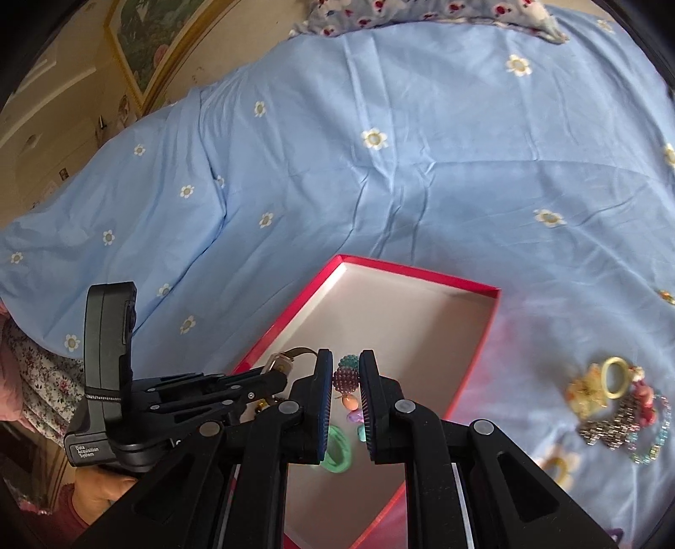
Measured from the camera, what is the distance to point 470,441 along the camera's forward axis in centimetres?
6.0

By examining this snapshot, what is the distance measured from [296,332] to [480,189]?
35.0cm

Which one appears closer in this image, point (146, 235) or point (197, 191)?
point (146, 235)

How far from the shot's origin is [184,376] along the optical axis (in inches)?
7.47

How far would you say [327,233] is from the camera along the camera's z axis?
18.99 inches

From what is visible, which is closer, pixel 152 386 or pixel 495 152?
pixel 152 386

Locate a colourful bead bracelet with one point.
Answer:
(347, 378)

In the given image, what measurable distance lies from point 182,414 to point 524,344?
10.71 inches

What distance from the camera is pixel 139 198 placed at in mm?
600

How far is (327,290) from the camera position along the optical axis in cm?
34.2

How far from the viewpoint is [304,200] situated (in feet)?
1.801

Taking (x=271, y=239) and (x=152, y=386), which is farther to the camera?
(x=271, y=239)

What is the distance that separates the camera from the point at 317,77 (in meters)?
0.405

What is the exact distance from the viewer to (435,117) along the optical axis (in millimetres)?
368

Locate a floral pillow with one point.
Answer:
[422,13]

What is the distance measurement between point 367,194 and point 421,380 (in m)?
0.362

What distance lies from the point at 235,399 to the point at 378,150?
44.9 centimetres

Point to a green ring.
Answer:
[337, 449]

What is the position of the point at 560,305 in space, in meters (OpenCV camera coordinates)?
(0.214, 0.015, 0.188)

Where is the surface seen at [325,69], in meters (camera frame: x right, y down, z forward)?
(-0.037, -0.455, 0.394)
